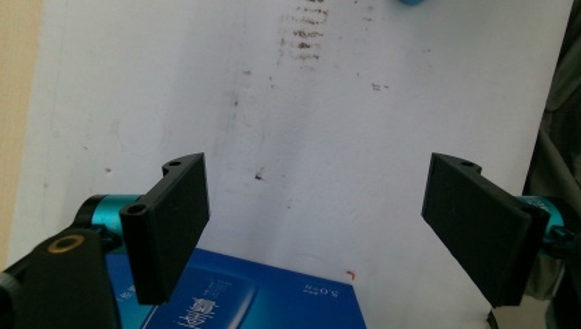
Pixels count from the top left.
[request] Range to the spot at pixel x=250, y=313? (Unit: centimeters)
[reply] 21.1
[request] Out of the spot at pixel x=502, y=221 and the spot at pixel x=65, y=99, which is closer in?
[reply] spot at pixel x=502, y=221
[request] What's the range from the camera to the spot at pixel x=193, y=117? (Unit: centimeters)
[reply] 29.5
[request] depth of the spot at pixel x=21, y=235
(Unit: centimeters)
[reply] 30.7
[request] the camera and the spot at pixel x=322, y=277 less than 16 cm apart? (yes/no)
[reply] no
[request] From where this photo was taken, how far away is the spot at pixel x=92, y=107? (Unit: centimeters)
[reply] 29.8
